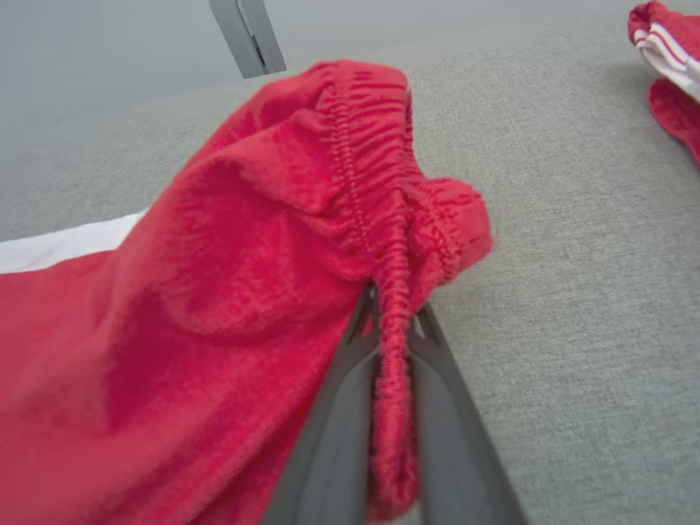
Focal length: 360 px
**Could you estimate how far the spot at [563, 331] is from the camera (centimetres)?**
Approximately 12.7 centimetres.

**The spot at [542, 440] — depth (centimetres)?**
Approximately 11.1 centimetres.

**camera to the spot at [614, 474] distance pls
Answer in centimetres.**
Approximately 10.2 centimetres.

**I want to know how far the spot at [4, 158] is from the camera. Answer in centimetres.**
Approximately 34.0 centimetres.

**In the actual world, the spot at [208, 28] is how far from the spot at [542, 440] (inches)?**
Approximately 26.6 inches.

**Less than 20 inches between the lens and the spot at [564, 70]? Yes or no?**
Yes.

